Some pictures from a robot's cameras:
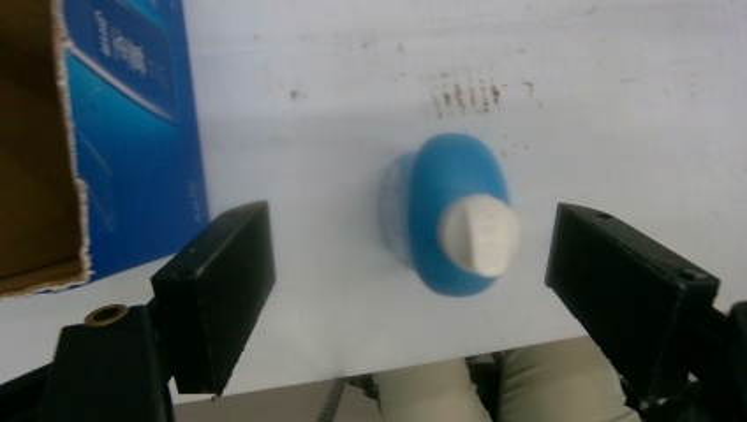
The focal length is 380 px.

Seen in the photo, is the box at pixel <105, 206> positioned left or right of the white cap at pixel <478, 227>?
left

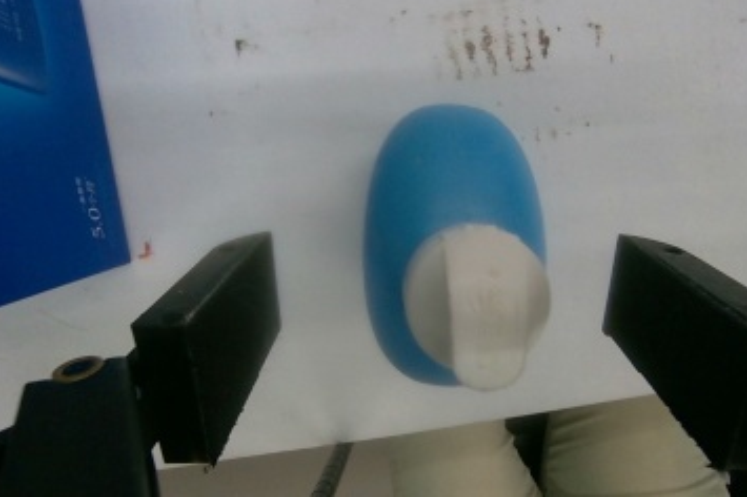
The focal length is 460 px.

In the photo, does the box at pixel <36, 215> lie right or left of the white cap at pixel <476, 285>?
left

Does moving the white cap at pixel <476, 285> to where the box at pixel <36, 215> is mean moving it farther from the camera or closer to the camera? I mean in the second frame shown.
farther

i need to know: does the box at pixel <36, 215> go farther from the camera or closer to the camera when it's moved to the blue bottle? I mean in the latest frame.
closer

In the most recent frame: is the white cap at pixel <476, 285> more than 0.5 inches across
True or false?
true

